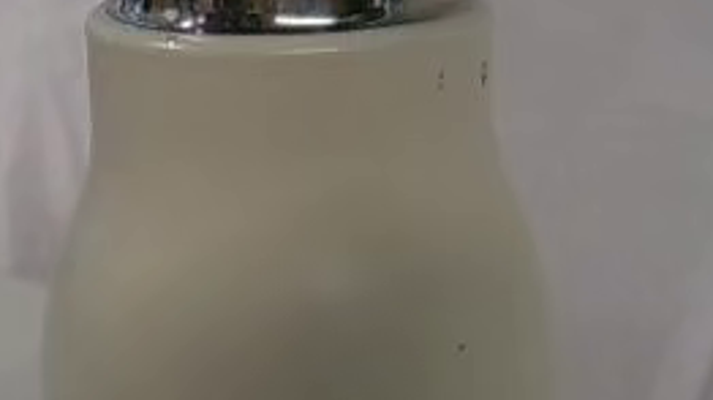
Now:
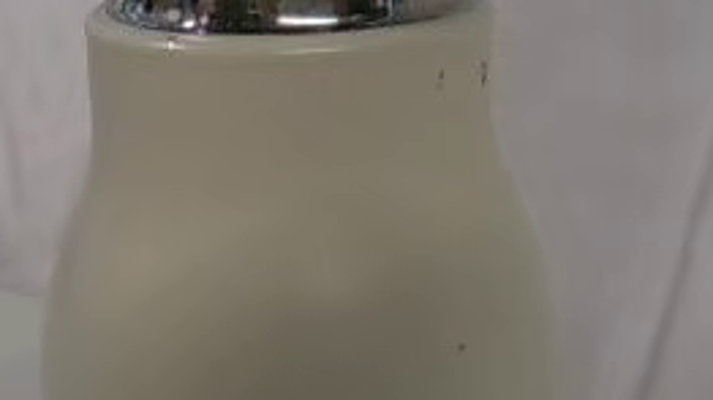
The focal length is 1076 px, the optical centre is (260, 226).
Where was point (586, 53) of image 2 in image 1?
[650, 59]
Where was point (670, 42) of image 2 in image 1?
out of view
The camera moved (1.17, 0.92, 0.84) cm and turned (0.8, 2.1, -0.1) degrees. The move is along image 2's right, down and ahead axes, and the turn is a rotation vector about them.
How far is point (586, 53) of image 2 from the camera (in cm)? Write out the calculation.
In image 1: (650, 59)
Lens distortion: small
Without the rotation = (650, 59) rotated by (-0.8, -2.1, 0.1) degrees = (605, 77)
Disparity in y = 77 - 53 = 24 px
Pixels from centre = 77 - 226 = -149 px
Depth = (focal length * move down - pixels from centre * move ahead) / disparity = (1076 * 0.92 - (-149) * 0.84) / 24 = (989.92 - (-125.16)) / 24 = 1115.08 / 24 = 46.5 cm
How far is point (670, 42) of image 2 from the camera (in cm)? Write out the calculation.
In image 1: out of view, so can't triangulate
Estimated depth ~ 44.7 cm
